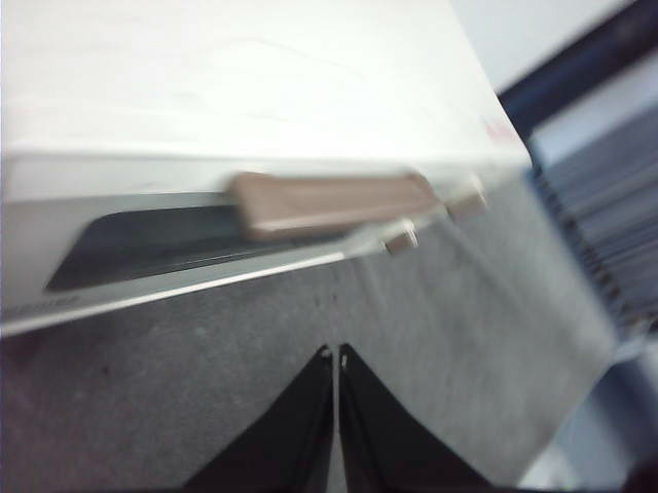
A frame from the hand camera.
Along the camera's viewing axis, the spot at pixel <275, 72> is 7.9 inches out.
Measured from the camera, the farther of the spot at pixel <498, 181> and the beige handle near <330, 202> is the spot at pixel <498, 181>.
Measured from the camera, the closer of the spot at pixel <411, 198> and the spot at pixel <93, 375> is the spot at pixel <411, 198>.
The spot at pixel <432, 200> is at a depth of 10.5 inches.
The range from the camera to the spot at pixel <543, 37> is 52.4 inches.
Measured in 3D, the distance from the spot at pixel <432, 200> to the beige handle near <330, 202> is 3.2 inches.
